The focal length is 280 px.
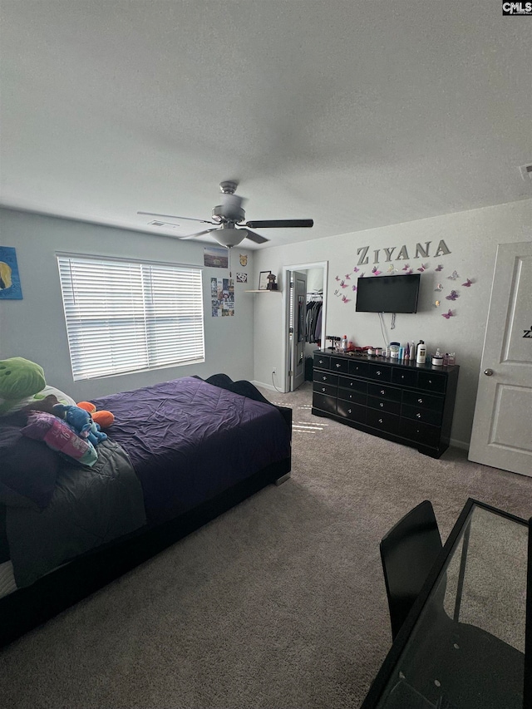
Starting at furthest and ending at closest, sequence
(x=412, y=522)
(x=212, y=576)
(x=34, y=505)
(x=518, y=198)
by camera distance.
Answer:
(x=518, y=198)
(x=212, y=576)
(x=34, y=505)
(x=412, y=522)

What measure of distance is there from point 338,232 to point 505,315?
2129 millimetres

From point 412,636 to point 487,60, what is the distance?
79.5 inches

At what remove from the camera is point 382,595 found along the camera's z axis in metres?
1.51

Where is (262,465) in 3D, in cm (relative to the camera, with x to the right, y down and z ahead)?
(-3, 89, 222)

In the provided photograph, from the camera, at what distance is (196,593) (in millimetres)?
1518

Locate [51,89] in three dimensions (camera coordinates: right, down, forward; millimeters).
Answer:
(-955, -1184, 1246)

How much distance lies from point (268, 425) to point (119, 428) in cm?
114

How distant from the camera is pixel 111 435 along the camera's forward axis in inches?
79.7

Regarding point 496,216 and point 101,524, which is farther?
point 496,216

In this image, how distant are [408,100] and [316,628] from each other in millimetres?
2551

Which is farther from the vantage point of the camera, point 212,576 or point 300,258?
point 300,258

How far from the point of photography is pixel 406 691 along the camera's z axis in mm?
723

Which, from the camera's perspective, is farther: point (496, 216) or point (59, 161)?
point (496, 216)

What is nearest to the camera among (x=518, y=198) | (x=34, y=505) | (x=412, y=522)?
(x=412, y=522)

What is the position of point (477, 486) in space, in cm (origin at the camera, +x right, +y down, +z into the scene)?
(181, 113, 239)

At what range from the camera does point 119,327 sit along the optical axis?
3.70 m

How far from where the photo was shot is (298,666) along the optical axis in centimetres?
122

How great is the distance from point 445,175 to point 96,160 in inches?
96.5

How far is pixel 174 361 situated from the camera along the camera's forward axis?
4.31m

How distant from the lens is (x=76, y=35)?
100 centimetres

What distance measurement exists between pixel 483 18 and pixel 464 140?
786 mm

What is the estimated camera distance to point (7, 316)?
2848 millimetres
